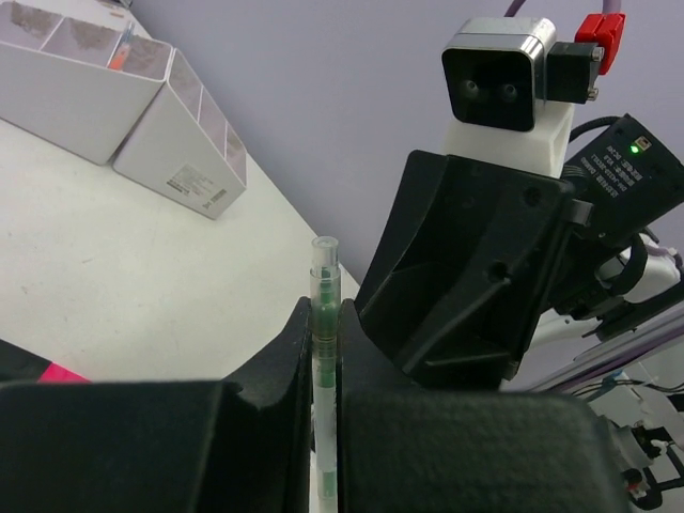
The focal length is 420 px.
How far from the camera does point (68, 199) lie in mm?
420

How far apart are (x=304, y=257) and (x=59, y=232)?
1.166ft

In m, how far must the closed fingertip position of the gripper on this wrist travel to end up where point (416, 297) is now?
0.060

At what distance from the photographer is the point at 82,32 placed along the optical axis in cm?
45.2

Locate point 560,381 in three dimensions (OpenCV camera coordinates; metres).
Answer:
(0.356, 0.204, 0.693)

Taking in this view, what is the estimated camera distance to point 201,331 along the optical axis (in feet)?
1.455

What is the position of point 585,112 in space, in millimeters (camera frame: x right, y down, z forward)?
(356, -221, 621)

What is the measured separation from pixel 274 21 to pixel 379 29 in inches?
7.49

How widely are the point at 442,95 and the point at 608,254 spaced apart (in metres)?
0.498

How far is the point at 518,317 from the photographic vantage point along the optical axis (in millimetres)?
181

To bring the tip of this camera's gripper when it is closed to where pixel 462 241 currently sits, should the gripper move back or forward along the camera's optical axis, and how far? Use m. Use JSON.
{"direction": "forward", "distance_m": 0.040}

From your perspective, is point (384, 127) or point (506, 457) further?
point (384, 127)

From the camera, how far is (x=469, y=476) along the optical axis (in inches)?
1.20

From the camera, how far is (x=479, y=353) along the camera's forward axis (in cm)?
17.6

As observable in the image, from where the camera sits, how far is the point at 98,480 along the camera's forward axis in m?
0.030

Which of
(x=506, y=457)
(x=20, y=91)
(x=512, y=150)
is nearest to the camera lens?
(x=506, y=457)

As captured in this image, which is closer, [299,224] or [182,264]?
[182,264]

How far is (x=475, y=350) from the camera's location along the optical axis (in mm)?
177

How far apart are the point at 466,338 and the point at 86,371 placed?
313mm

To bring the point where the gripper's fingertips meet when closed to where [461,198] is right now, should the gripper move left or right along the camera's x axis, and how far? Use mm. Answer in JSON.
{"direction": "right", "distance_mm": 59}

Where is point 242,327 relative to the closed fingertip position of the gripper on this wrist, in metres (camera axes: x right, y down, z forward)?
(-0.118, 0.056, 0.343)

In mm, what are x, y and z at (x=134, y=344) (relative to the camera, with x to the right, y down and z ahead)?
(-197, 78, 380)

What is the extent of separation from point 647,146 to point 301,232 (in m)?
0.561

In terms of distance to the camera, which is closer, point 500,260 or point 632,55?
point 500,260

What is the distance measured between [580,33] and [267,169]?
0.682 m

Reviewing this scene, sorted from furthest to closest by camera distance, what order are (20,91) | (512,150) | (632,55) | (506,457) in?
(632,55) → (20,91) → (512,150) → (506,457)

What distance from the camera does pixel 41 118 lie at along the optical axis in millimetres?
422
